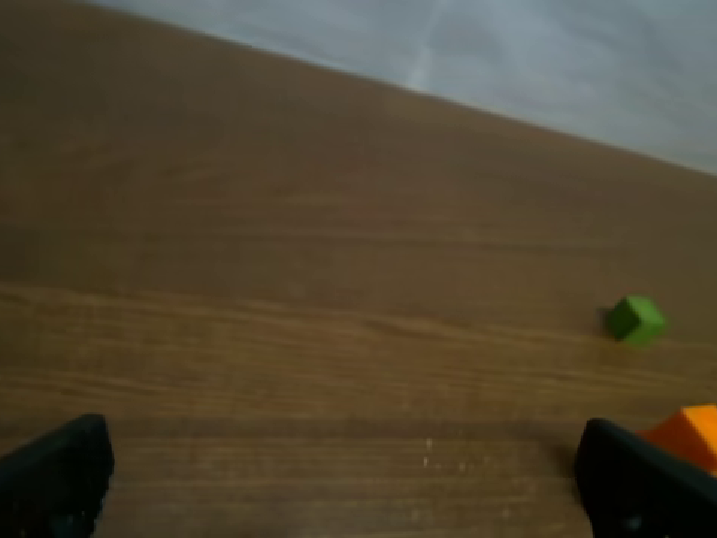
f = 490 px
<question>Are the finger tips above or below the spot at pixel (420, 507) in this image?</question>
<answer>above</answer>
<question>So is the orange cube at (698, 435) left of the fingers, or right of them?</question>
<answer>right</answer>
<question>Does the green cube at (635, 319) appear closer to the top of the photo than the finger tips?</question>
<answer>yes</answer>
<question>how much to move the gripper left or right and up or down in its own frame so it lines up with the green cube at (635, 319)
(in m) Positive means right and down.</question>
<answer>(0.21, 0.12)</answer>
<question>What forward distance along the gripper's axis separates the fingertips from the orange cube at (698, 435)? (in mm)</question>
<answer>102</answer>
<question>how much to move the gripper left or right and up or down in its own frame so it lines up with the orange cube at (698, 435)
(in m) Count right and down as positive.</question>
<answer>(0.16, 0.09)</answer>
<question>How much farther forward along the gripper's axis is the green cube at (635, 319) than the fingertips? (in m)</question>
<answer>0.25</answer>
